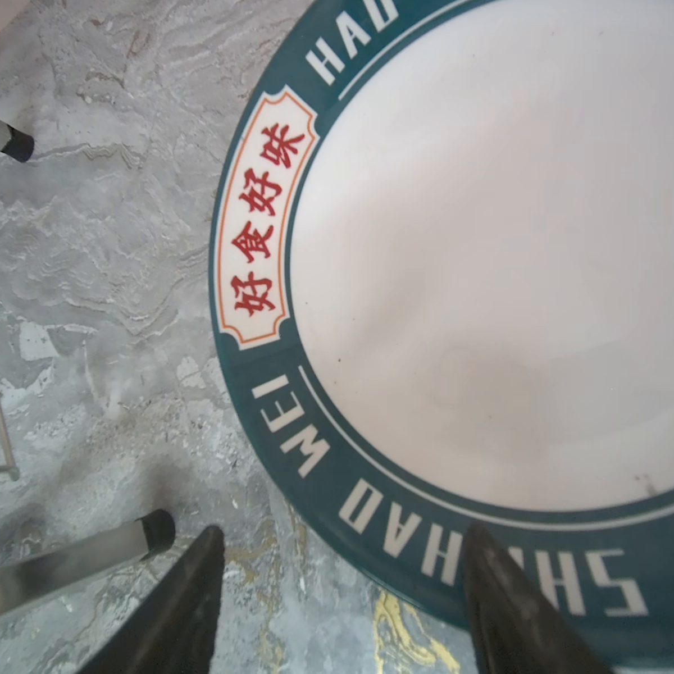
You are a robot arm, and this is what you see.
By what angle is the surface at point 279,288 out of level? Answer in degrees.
25°

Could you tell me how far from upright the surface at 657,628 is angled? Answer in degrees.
59°

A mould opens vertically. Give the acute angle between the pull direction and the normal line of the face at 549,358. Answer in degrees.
5°

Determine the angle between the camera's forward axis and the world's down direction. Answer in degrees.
23°

